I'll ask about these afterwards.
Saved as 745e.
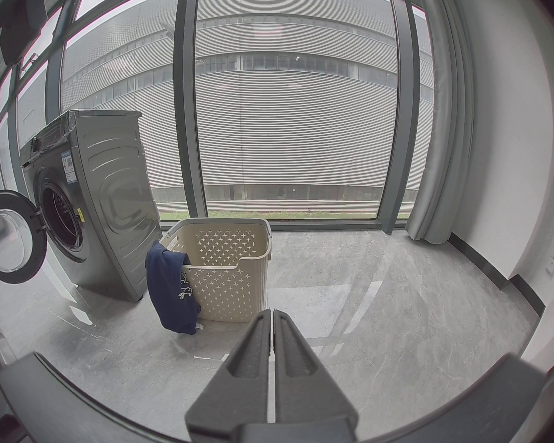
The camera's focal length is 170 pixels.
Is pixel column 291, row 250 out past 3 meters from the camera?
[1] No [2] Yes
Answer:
1
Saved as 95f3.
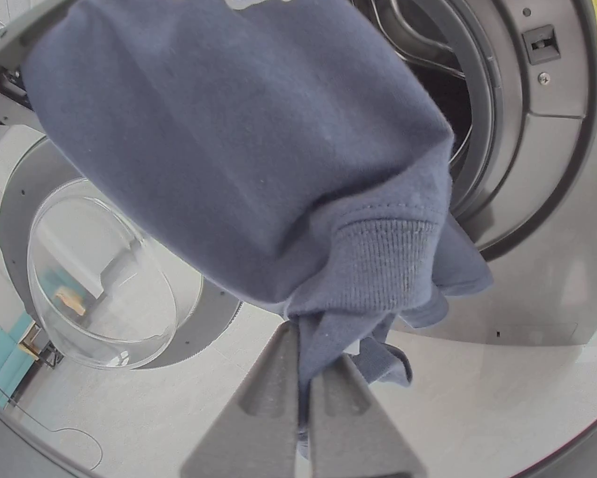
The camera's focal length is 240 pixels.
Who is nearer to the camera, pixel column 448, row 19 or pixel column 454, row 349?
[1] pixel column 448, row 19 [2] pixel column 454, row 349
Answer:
1
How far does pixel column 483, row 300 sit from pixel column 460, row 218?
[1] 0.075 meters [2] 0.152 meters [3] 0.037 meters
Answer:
2
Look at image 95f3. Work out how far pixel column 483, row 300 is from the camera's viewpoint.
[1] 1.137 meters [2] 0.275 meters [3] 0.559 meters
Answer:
2
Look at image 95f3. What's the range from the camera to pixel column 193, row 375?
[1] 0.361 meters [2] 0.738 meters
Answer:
2
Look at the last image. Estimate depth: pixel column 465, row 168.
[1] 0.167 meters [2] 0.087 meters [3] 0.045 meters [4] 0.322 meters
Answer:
1
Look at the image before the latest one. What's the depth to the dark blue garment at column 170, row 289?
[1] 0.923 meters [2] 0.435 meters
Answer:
2
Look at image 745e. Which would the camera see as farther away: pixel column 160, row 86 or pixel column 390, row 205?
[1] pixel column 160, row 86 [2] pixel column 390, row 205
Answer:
2
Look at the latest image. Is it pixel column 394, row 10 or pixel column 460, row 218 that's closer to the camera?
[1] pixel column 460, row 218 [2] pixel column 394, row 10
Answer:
1
